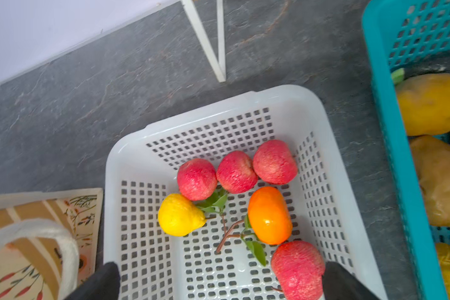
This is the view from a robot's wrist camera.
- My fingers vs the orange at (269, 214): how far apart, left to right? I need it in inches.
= right by 2.3
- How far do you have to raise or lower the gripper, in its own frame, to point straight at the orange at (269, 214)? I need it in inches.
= down by 3.1
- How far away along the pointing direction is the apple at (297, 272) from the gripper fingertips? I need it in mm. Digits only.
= 81
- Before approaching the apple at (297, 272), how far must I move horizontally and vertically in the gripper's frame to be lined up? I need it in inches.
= right by 3.2 and down by 4.5
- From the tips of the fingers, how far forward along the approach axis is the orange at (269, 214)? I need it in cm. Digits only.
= 12.3
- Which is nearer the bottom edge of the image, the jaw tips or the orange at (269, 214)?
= the jaw tips
